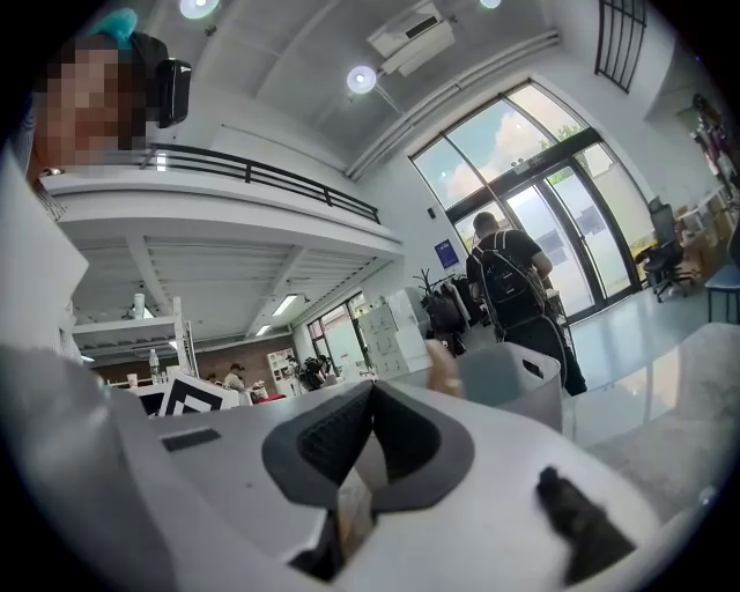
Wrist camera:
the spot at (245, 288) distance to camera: 2.8 m
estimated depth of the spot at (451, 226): 2.8 m
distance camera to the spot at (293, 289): 3.7 m
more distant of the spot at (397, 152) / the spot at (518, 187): the spot at (397, 152)
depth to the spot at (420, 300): 3.2 m
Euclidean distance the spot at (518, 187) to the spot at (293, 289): 4.8 m
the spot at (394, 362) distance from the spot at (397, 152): 4.6 m
